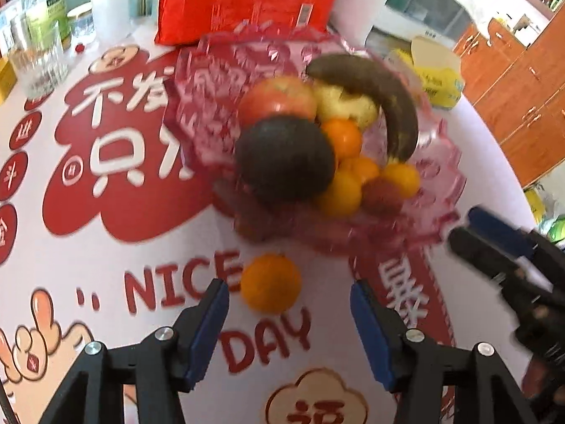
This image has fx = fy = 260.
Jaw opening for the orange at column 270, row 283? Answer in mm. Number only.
38
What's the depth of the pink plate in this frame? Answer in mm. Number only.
199
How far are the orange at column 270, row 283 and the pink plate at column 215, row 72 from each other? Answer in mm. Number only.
187
